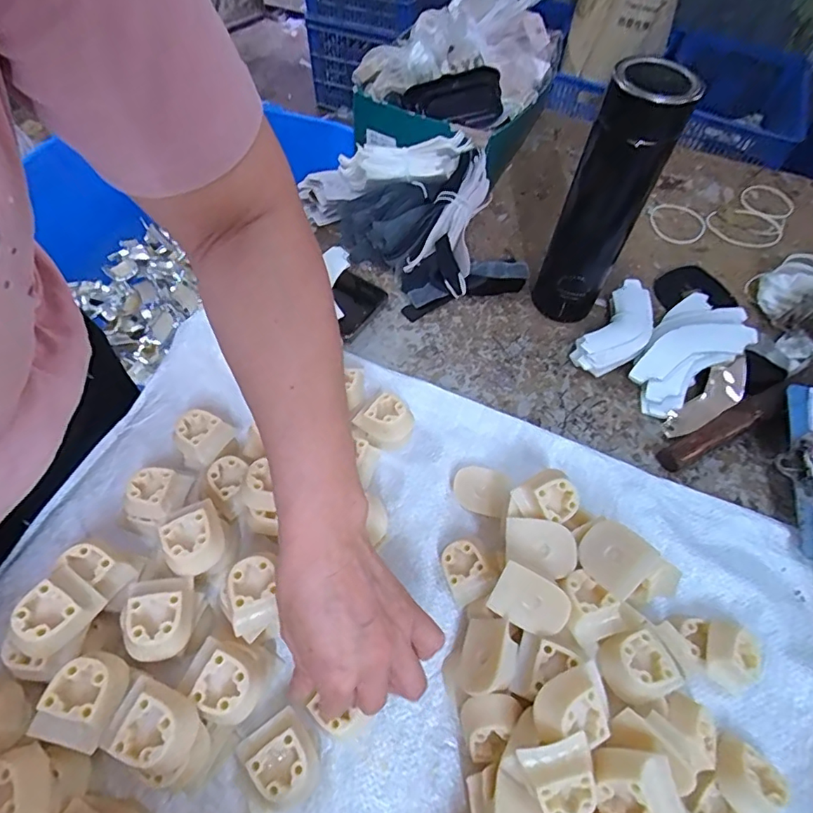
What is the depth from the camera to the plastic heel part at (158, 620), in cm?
31.4
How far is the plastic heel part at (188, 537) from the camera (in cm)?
34.8
